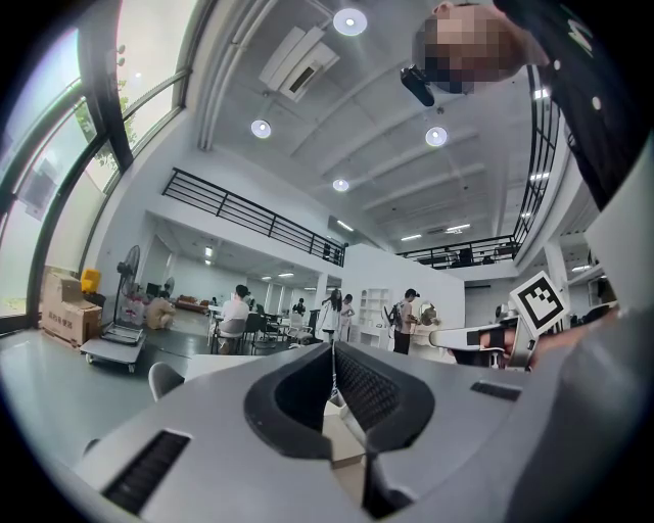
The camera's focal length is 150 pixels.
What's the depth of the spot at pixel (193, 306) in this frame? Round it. 5.38 m.
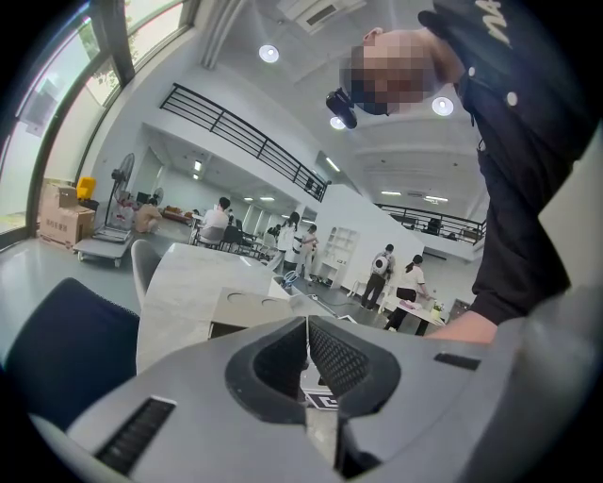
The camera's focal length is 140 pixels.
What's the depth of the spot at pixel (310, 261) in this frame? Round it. 4.02 m.
